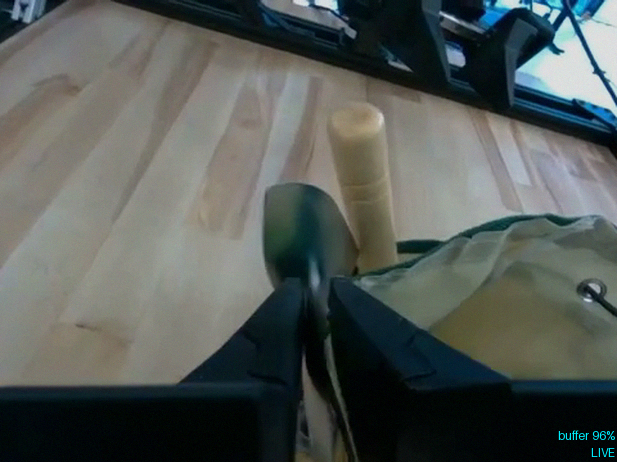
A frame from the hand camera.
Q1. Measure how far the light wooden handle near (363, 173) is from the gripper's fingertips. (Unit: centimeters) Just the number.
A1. 4.2

